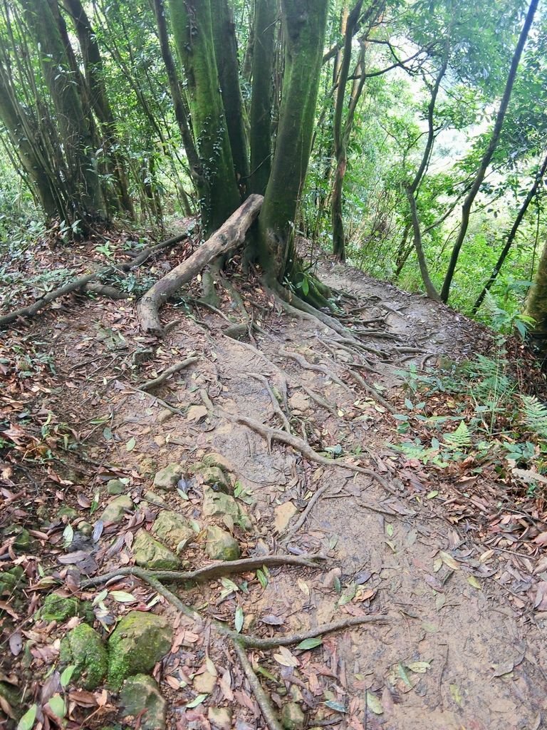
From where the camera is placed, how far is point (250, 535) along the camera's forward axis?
3.16 m

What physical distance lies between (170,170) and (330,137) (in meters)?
4.13

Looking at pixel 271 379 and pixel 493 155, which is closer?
pixel 271 379

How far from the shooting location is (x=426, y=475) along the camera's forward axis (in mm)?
3840

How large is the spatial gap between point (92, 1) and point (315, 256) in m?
6.53

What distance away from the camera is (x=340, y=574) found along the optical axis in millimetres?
2984

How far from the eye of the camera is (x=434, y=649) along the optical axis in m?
2.57

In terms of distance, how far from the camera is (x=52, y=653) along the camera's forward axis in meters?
2.07

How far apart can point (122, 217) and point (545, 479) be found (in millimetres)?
8031

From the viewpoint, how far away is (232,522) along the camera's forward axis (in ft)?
10.3

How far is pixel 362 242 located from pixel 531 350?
830 centimetres

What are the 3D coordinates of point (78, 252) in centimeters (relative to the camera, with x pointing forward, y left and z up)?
(658, 304, 176)

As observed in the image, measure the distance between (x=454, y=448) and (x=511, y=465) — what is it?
48 centimetres

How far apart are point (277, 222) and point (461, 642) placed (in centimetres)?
547

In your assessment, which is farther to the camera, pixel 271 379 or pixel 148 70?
pixel 148 70

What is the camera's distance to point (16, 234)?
7.17 metres

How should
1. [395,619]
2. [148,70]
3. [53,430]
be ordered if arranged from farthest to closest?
[148,70]
[53,430]
[395,619]

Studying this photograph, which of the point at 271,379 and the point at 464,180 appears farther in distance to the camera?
the point at 464,180

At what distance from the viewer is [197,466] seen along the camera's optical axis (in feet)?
11.7

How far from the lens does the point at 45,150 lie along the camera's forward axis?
6363mm

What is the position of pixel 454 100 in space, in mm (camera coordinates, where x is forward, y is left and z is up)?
(10211, -4383, 6380)

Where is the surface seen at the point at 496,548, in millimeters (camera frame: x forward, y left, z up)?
(3197, -1685, -1388)

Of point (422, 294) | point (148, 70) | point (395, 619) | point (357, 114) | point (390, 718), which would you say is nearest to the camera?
point (390, 718)
